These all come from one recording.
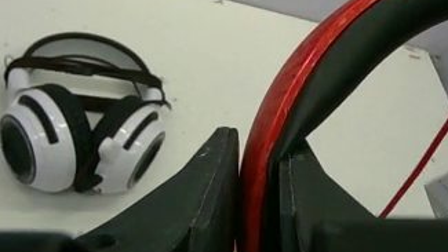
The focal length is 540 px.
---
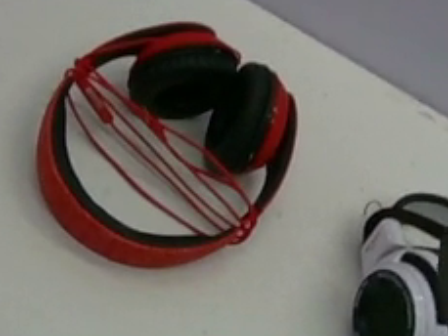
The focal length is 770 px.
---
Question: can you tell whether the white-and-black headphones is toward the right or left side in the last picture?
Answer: Right.

